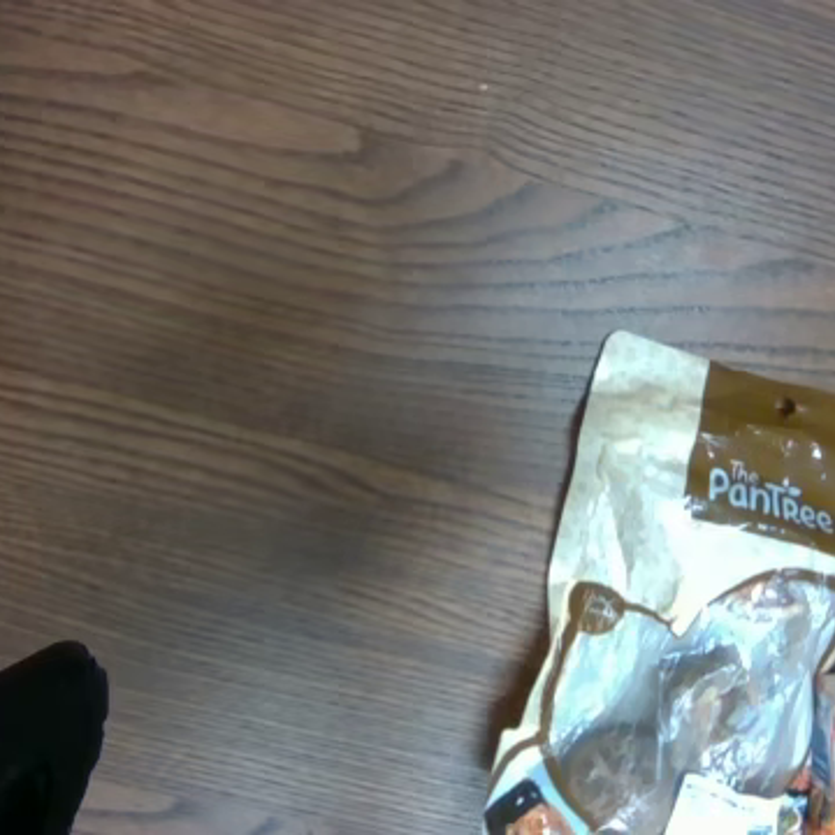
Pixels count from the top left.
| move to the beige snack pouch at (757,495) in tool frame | right: 102 millimeters, down: 80 millimeters and forward: 176 millimeters |
